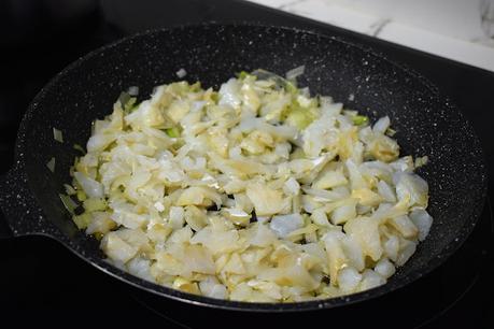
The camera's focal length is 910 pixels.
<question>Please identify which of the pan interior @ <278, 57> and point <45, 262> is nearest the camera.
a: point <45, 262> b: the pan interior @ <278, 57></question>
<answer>a</answer>
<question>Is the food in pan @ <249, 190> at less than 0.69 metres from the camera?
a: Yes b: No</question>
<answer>a</answer>
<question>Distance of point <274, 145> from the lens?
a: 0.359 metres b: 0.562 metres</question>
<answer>b</answer>
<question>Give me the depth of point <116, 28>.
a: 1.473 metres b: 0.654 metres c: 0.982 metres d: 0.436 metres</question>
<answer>b</answer>
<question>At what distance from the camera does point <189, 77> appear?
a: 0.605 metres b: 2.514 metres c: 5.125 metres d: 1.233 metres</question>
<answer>a</answer>
